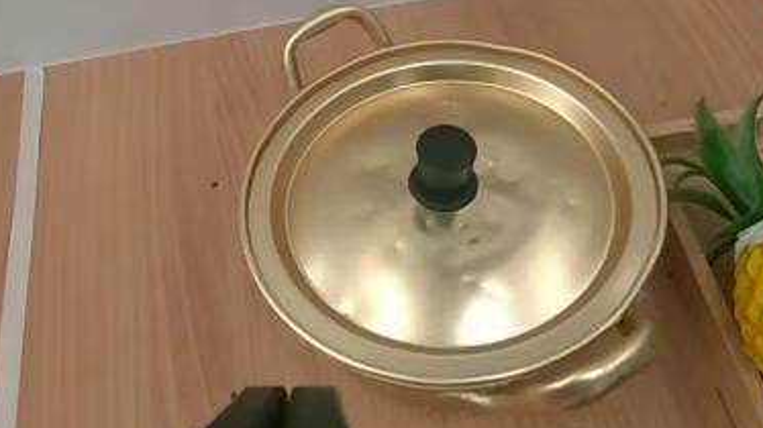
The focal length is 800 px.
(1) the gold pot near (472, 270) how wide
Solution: Roughly 16.3 cm.
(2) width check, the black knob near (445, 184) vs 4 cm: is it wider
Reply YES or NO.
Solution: NO.
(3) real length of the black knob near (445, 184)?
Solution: Roughly 3.3 cm.
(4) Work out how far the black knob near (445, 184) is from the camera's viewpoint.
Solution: Roughly 30.2 cm.
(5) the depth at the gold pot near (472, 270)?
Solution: Roughly 29.9 cm.
